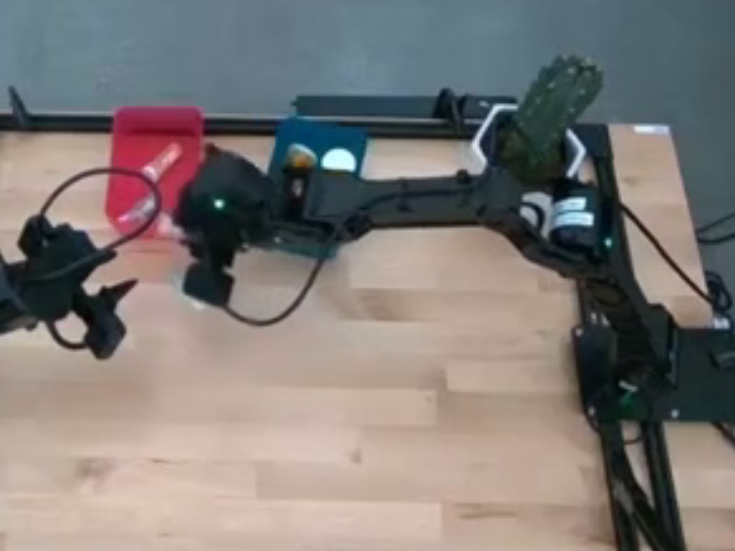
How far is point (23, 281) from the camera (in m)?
0.768
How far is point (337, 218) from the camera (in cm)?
80.8
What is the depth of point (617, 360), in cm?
92.6
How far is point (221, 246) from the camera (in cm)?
95.7
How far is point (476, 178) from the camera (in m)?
0.757
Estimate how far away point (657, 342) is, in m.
0.896
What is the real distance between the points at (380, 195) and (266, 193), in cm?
12.1
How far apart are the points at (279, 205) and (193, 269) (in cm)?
15.3
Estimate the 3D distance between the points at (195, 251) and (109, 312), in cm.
14.2
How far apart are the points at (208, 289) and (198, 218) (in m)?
0.086
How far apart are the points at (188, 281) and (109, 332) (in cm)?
11.8
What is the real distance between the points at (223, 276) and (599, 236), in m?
0.417
